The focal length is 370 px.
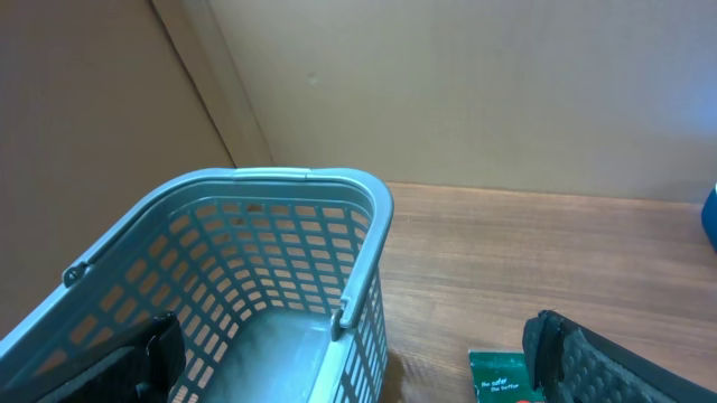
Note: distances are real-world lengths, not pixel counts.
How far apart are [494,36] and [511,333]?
42.7 centimetres

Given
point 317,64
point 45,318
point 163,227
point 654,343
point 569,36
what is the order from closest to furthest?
point 45,318 < point 163,227 < point 654,343 < point 569,36 < point 317,64

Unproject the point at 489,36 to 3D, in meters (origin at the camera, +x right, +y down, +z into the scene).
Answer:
(0.192, -0.247, 0.538)

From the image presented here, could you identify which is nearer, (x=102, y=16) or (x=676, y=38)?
(x=676, y=38)

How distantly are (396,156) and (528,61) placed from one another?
0.996ft

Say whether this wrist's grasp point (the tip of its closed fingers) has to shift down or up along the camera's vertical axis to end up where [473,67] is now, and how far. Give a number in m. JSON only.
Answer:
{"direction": "up", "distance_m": 0.248}

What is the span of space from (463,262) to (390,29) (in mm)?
399

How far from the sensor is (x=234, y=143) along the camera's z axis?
0.81 m

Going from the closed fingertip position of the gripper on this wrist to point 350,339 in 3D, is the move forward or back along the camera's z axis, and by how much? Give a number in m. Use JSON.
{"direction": "forward", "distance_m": 0.140}

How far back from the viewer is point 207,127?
2.425 ft

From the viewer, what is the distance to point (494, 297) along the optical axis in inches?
21.40

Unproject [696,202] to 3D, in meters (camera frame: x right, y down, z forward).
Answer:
(0.550, 0.000, 0.588)

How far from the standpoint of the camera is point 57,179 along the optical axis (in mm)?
488

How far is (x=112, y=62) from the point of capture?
55.1cm

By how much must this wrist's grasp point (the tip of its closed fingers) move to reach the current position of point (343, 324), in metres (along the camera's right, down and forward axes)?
(-0.010, 0.045, 0.140)

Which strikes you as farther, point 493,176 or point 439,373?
point 493,176

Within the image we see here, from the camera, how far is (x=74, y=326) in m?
0.31

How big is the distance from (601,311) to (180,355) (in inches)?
21.84

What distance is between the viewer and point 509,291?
0.55m

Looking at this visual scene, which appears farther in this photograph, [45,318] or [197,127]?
[197,127]

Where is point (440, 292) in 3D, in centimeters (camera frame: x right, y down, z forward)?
(12.7, 14.3, 57.2)

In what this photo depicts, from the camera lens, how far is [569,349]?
0.262 ft

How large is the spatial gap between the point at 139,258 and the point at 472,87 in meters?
0.53

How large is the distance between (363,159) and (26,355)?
622 millimetres

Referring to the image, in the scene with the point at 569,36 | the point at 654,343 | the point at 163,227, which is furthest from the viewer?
the point at 569,36

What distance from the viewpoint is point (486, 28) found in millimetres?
532

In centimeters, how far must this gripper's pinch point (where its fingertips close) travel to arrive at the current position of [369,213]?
24.8
